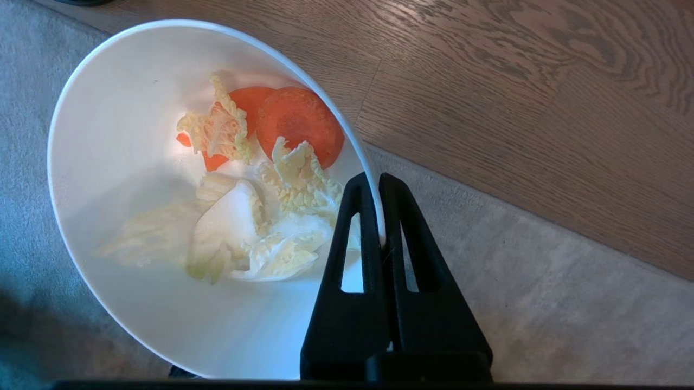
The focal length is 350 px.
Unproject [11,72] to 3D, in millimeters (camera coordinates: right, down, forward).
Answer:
(-583, -215, 595)

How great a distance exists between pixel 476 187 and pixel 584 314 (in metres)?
0.435

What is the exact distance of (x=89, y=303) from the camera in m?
0.781

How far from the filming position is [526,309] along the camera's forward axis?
0.793m

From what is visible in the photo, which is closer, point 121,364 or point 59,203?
point 59,203

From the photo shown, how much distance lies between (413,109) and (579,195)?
0.381 m

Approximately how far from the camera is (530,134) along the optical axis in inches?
25.18

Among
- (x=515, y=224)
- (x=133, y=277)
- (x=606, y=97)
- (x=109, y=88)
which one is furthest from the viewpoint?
(x=515, y=224)

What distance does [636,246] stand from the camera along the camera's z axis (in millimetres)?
730

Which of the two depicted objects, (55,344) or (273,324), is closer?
(273,324)

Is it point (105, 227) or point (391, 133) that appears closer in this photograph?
point (105, 227)

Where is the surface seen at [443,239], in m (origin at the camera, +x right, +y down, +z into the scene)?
(0.195, 0.089, 0.719)

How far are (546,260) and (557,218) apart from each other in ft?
0.330

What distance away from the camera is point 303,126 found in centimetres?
12.6

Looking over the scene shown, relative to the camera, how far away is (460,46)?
58.0 centimetres

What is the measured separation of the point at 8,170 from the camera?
0.662 metres

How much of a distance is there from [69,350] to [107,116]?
3.346 ft

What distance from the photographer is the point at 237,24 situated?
0.562 m

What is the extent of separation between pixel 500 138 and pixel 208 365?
636 millimetres

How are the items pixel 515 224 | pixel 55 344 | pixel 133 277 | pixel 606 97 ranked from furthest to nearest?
pixel 55 344 > pixel 515 224 > pixel 606 97 > pixel 133 277

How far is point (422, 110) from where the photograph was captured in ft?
2.038

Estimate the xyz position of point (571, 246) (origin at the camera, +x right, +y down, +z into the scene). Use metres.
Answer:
(0.471, 0.106, 0.731)

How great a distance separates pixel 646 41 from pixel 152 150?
770 mm
